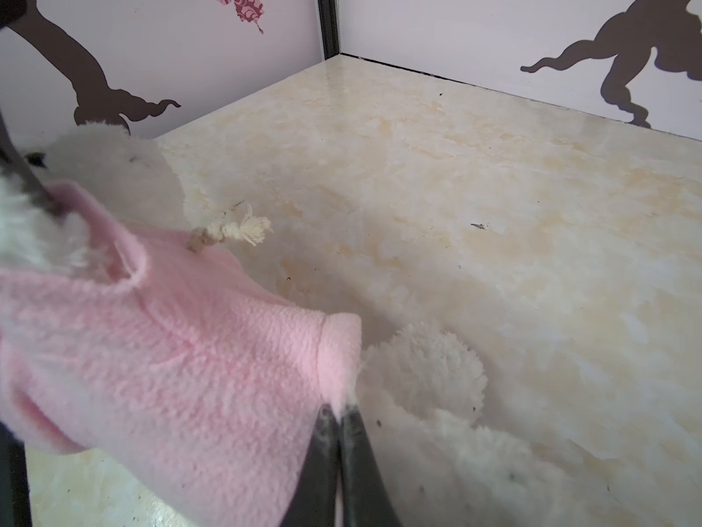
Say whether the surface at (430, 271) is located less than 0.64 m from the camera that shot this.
Yes.
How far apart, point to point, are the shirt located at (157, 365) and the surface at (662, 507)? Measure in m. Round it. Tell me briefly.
0.27 m or so.
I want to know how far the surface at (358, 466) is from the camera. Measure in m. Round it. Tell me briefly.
Close to 0.07 m.
